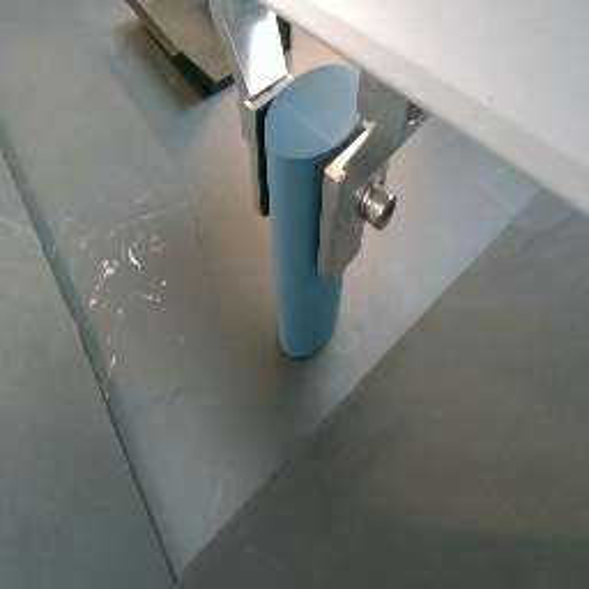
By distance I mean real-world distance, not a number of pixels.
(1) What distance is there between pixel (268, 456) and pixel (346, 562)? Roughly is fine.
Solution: roughly 3 inches
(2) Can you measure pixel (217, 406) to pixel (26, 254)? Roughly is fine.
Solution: About 5 inches, straight-line.
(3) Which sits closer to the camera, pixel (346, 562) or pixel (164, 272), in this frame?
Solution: Should be pixel (346, 562).
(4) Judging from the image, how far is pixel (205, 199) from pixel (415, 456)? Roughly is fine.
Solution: About 7 inches, straight-line.
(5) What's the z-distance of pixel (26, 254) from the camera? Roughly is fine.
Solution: 8 inches, roughly.
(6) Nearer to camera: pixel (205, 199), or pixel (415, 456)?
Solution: The nearer one is pixel (415, 456).
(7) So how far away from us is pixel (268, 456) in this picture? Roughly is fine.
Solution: Roughly 7 inches.
